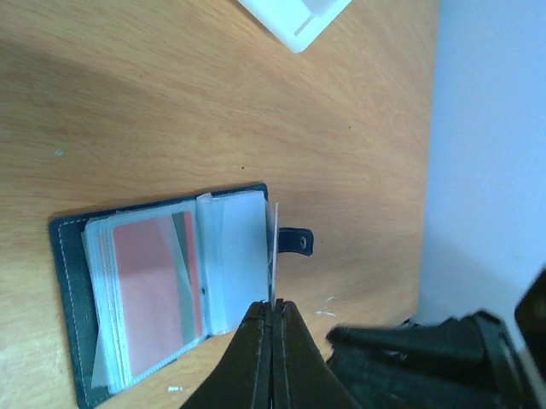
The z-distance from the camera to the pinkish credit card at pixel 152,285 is 19.0 centimeters.
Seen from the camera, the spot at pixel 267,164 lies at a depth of 28.1 centimeters.
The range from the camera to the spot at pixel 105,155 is 17.8 centimeters.
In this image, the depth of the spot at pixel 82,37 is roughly 16.6 centimeters.
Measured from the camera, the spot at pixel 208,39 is 22.7 centimeters away.
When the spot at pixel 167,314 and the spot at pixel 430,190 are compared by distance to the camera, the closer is the spot at pixel 167,314.
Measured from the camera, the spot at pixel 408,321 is 66.0 centimeters away.
